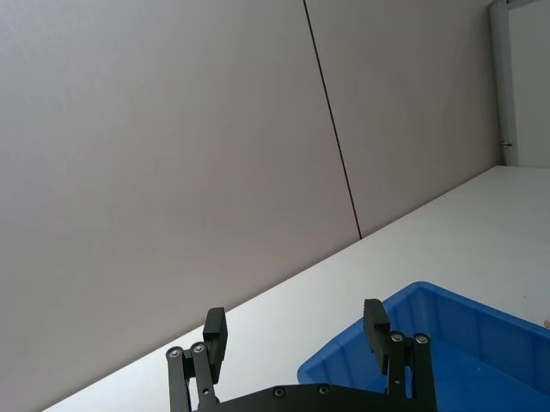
Compare the depth of the spot at x=424, y=232 and the spot at x=70, y=259; which is closer to the camera? The spot at x=70, y=259
How far back from the lens is the spot at x=192, y=25? [inches] 18.3 inches
How far does the spot at x=192, y=25 sit from the spot at x=64, y=146? [inches] 9.3 inches
Let me know the depth of the spot at x=63, y=345. [inches] 17.7 inches
Depth to the spot at x=150, y=378, please. [inches] 17.6 inches
